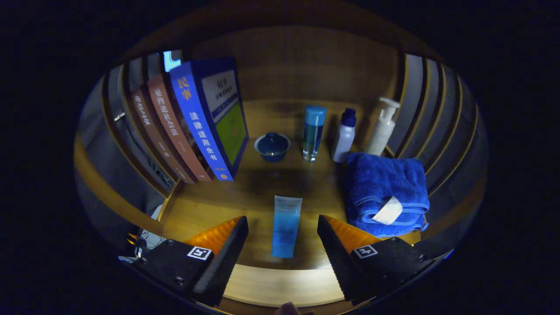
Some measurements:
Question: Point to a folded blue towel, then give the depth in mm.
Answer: (385, 193), 160 millimeters

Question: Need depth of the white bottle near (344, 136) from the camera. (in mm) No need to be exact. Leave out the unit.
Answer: 234

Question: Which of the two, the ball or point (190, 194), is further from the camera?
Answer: No ball in view.

